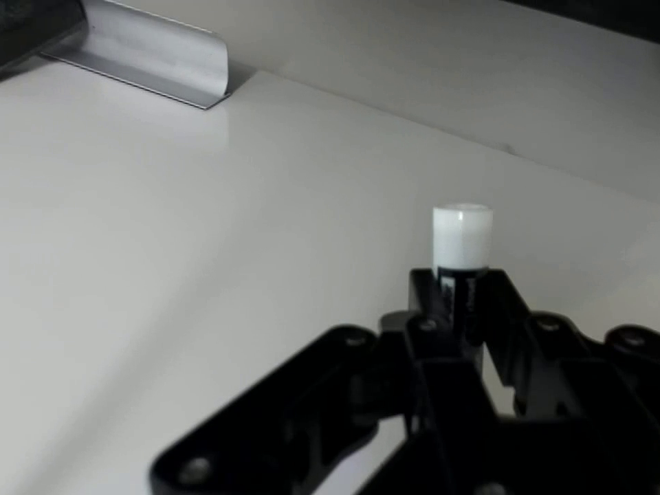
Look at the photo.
**Question:** Estimate how far from the lens the marker @ 463,252 is.
**Answer:** Close to 0.152 metres.

**Question:** Looking at this photo, what's the depth of the surface at 301,333?
**Answer:** Around 0.276 metres.

**Question:** Between the surface at 149,441 and the surface at 138,206, which is nearer the lens?
**Answer:** Going with the surface at 149,441.

**Question:** What depth does the camera see the surface at 41,430 at?
**Answer:** Looks like 0.224 metres.

**Question:** What's the distance to the surface at 579,29 from the camera position?
**Answer:** Depth: 0.993 metres.

**Question:** What's the camera depth reading for the surface at 68,201?
**Answer:** Roughly 0.335 metres from the viewpoint.

**Question:** distance from camera to the surface at 349,55?
**Answer:** I'd say 0.651 metres.

